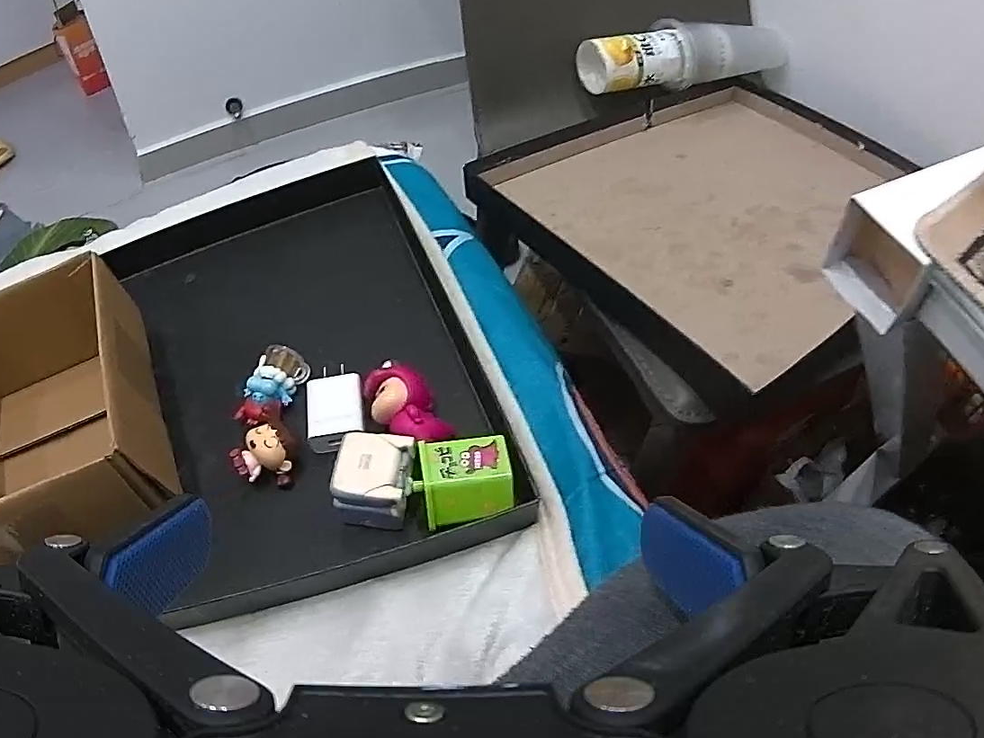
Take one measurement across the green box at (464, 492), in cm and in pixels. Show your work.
Physical size ≈ 4.9 cm
Edge pixels: (456, 439), (470, 523)
Apparent size = √((470 - 456)² + (523 - 439)²) = 85 px
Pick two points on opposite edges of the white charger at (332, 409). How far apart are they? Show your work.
Physical size ≈ 3.9 cm
Edge pixels: (306, 410), (363, 408)
Apparent size = √((363 - 306)² + (410 - 408)²) = 57 px
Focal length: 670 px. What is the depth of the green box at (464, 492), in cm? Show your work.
Distance = focal length × physical size / apparent size = 670 × 4.9 / 85 = 38.6 cm
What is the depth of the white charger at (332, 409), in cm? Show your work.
Distance = focal length × physical size / apparent size = 670 × 3.9 / 57 = 45.8 cm
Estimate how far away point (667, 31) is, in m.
0.672
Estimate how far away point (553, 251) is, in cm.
53.6
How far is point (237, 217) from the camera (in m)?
0.585
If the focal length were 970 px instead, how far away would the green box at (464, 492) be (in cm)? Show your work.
Distance = focal length × physical size / apparent size = 970 × 4.9 / 85 = 55.9 cm
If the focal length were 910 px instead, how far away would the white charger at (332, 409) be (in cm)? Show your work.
Distance = focal length × physical size / apparent size = 910 × 3.9 / 57 = 62.3 cm
